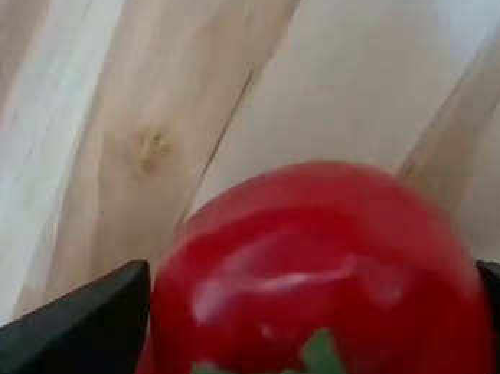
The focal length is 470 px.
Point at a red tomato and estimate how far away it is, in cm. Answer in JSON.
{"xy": [317, 311], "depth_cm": 7.7}
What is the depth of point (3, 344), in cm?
6.6
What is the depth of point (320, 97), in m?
0.122
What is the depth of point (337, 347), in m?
0.077
